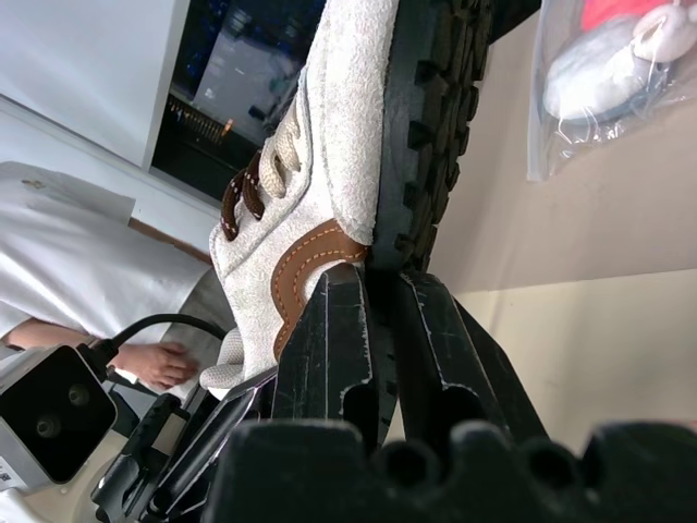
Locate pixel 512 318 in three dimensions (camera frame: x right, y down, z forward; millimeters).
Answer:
(129, 46, 330)

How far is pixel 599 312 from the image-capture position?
0.890 ft

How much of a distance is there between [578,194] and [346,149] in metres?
0.306

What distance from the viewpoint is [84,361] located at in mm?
190

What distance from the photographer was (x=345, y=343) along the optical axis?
0.066 meters

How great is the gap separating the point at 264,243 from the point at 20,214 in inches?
41.54

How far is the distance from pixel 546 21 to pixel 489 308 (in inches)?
11.08

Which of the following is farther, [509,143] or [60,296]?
[60,296]

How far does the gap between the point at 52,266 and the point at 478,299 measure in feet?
2.977

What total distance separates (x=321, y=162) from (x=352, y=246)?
0.068ft

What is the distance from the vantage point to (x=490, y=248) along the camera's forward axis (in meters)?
0.394

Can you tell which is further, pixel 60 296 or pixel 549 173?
pixel 60 296

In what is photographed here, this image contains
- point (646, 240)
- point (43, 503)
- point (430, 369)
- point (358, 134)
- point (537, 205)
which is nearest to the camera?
point (430, 369)

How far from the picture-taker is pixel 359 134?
88 millimetres

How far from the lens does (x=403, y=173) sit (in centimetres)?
8.8

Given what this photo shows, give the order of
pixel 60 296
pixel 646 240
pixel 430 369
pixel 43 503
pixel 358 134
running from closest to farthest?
pixel 430 369 → pixel 358 134 → pixel 43 503 → pixel 646 240 → pixel 60 296

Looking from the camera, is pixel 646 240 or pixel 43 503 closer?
pixel 43 503

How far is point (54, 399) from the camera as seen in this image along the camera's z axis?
0.544ft

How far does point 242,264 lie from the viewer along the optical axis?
129mm

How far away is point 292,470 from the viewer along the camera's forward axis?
49mm

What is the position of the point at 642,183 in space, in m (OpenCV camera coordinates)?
(0.203, -0.051, 0.291)

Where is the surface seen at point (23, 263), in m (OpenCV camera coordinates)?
(-0.671, 0.011, 0.888)
